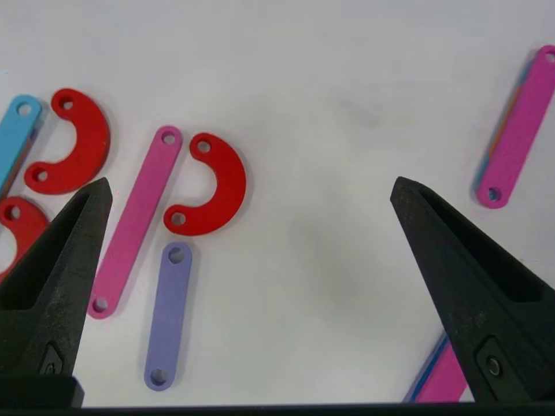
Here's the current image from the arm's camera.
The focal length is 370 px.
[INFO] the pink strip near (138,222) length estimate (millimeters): 129
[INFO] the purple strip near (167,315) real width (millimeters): 19
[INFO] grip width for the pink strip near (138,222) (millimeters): 19
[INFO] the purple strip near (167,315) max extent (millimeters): 88
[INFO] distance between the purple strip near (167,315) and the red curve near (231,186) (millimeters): 90
